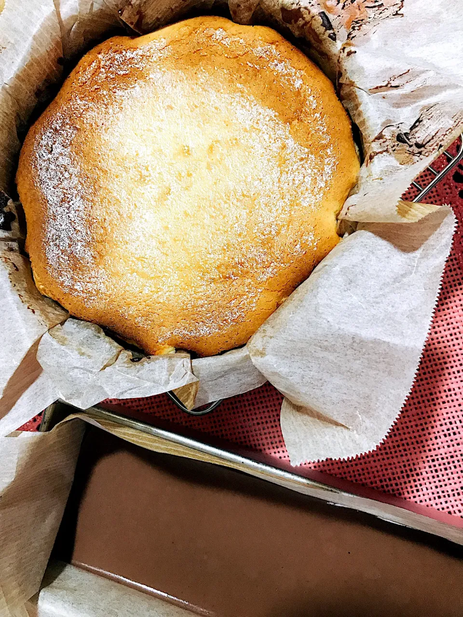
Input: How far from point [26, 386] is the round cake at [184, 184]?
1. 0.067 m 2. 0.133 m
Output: 2
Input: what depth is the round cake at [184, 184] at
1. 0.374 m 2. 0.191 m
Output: 1
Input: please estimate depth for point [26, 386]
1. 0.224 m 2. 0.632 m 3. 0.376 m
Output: 3
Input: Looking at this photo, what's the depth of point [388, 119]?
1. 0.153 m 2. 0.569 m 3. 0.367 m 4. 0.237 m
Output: 3
